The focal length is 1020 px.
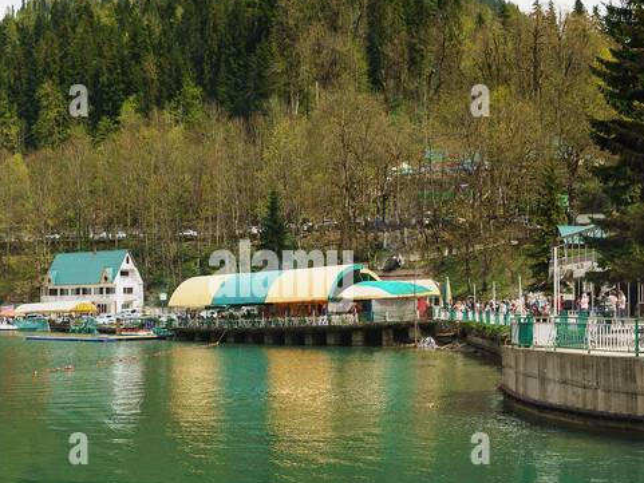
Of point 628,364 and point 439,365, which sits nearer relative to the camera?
point 628,364

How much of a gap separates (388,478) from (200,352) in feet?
173

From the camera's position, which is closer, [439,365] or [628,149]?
[628,149]

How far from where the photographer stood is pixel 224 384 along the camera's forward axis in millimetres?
47951

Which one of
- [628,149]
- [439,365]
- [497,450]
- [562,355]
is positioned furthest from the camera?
[439,365]

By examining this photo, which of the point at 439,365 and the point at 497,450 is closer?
the point at 497,450

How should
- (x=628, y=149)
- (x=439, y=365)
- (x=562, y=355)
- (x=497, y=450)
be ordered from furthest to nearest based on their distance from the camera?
(x=439, y=365)
(x=628, y=149)
(x=562, y=355)
(x=497, y=450)

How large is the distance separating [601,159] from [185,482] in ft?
213

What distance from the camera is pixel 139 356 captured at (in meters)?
69.7

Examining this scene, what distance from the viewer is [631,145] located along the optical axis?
43912mm

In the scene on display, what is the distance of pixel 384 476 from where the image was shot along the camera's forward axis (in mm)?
22782

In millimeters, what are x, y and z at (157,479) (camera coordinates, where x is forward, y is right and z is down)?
(22598, -3732, 5390)

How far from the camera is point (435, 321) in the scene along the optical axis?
7429 centimetres

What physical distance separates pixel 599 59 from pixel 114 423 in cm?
2590

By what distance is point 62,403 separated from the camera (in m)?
39.4

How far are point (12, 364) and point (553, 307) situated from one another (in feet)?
107

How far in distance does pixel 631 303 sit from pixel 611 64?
2121 centimetres

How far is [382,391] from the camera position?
43287 millimetres

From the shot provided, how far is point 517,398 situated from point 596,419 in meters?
5.59

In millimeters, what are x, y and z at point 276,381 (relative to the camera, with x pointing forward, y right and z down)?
(49301, -2242, 6872)

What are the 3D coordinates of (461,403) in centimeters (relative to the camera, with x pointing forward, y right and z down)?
(3846, 523, 615)

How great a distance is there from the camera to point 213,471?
23.7 metres

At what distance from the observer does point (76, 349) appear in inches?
3043
